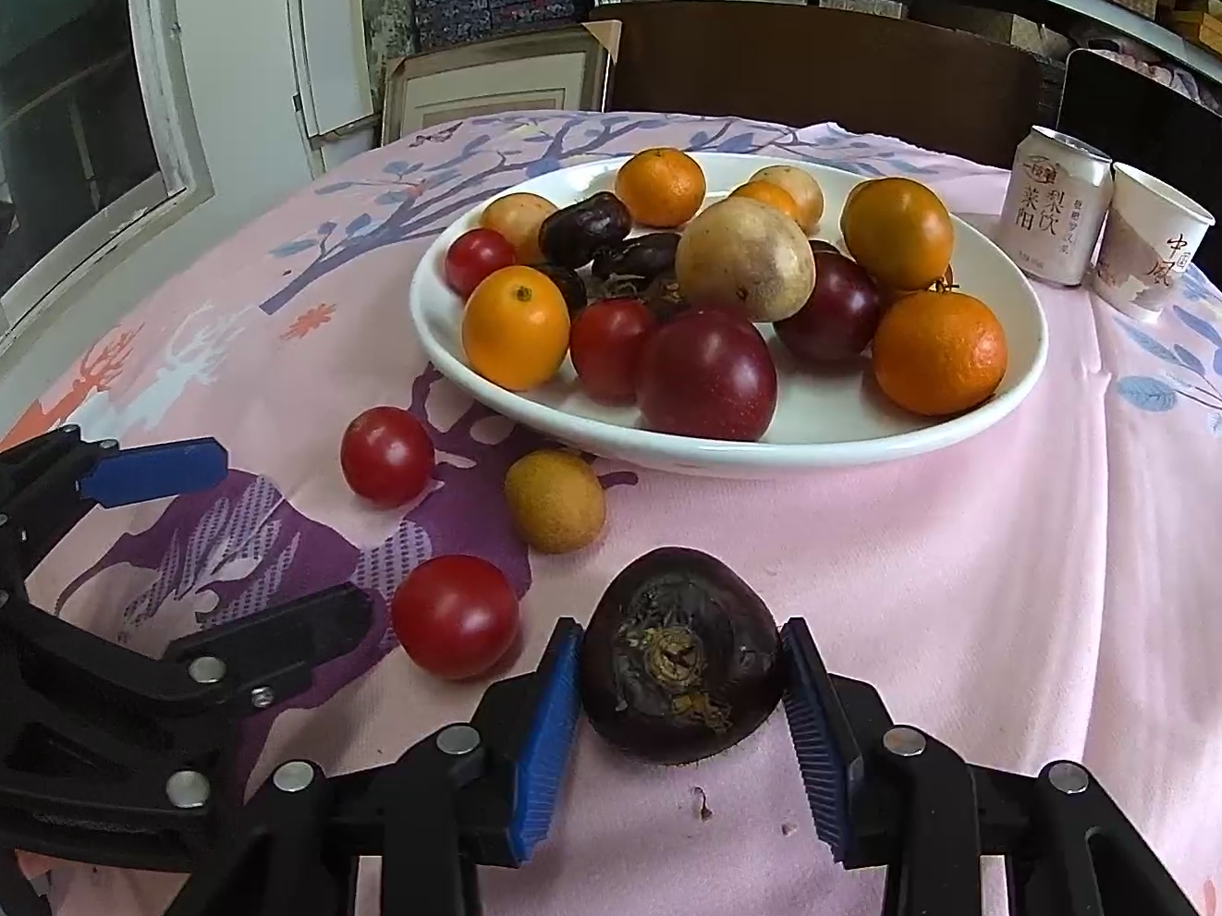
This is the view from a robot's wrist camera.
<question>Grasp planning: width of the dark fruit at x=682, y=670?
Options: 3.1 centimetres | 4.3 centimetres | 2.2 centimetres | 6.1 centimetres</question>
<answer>4.3 centimetres</answer>
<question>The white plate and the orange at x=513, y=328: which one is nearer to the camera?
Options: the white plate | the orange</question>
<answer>the orange</answer>
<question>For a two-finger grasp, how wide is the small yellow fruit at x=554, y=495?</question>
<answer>2.4 centimetres</answer>
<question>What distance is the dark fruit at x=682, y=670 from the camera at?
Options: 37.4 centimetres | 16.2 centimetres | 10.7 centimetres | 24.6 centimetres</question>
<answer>10.7 centimetres</answer>
